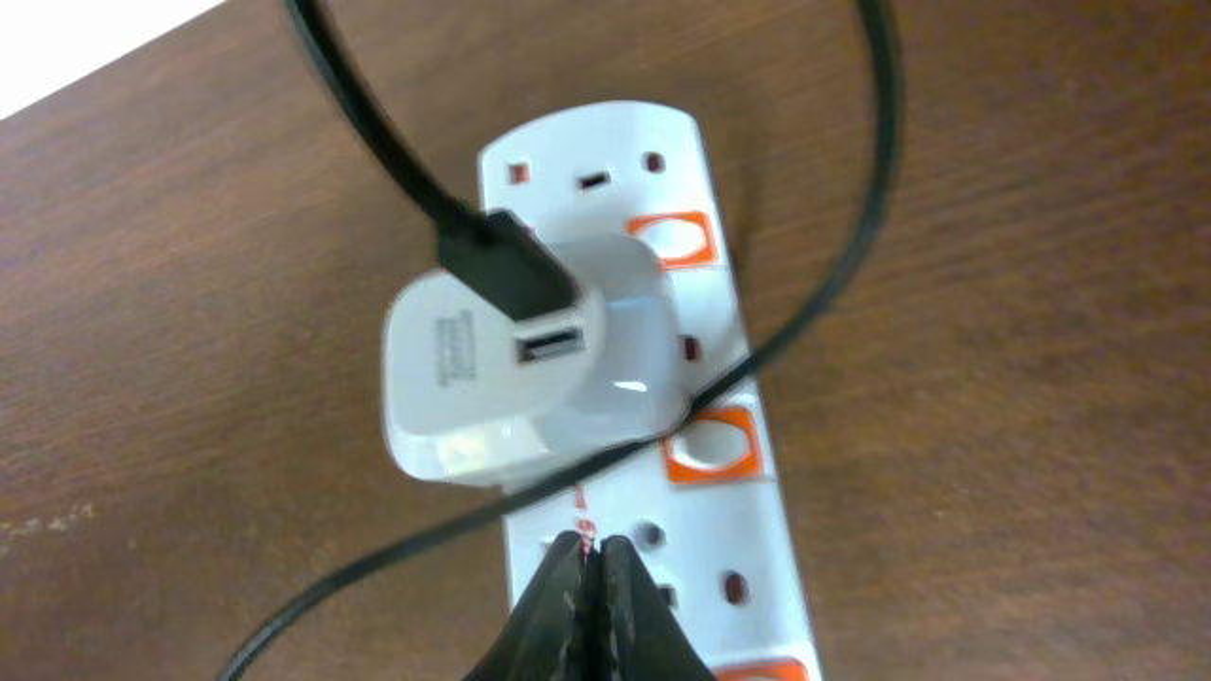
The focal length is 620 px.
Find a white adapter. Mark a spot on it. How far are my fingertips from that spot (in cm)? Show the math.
Where the fingertips would meet: pixel (598, 565), depth ≈ 9.5 cm
White adapter: pixel (515, 396), depth ≈ 12.6 cm
Forward = object depth - fingertip depth = 12.6 - 9.5 = 3.1 cm
Right of the fingertips ≈ -1.7 cm
Down from the fingertips ≈ -2.3 cm
Total distance = sqrt(forward^2 + right^2 + down^2) = sqrt(3.1^2 + (-1.7)^2 + (-2.3)^2) = 4.2 cm
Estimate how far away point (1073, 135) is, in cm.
16.1
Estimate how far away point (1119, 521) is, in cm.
13.3
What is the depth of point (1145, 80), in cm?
15.9
